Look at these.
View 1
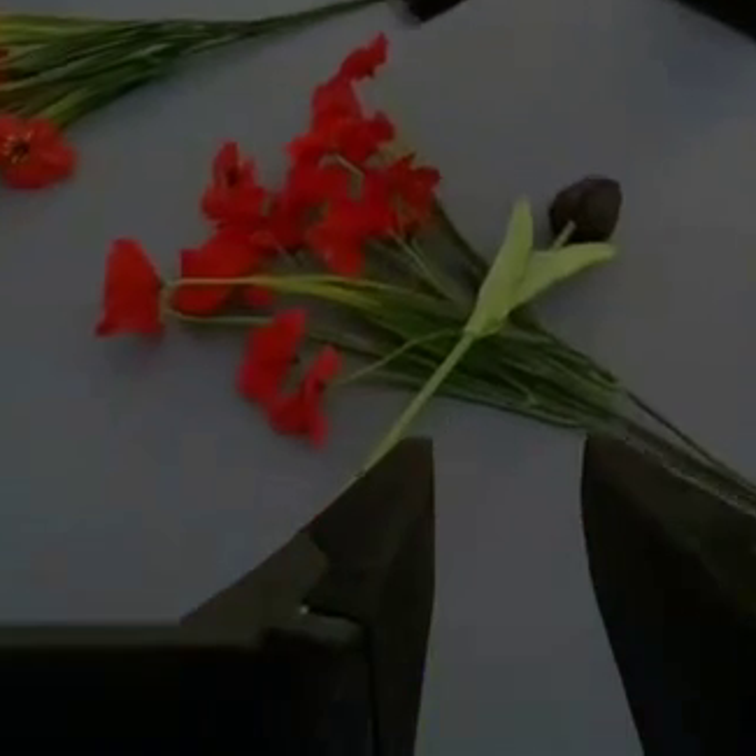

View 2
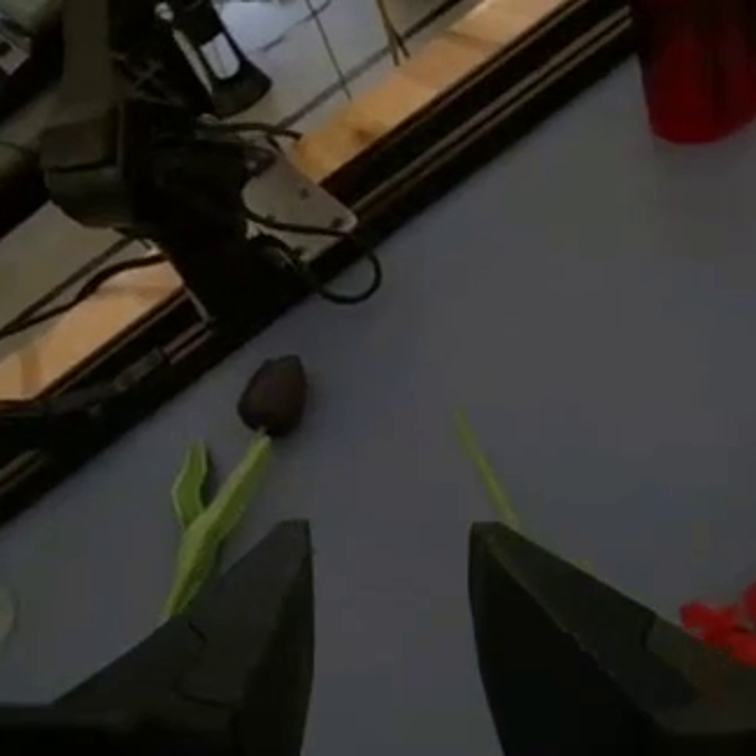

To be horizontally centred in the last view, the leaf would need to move right.
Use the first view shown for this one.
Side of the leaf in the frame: right.
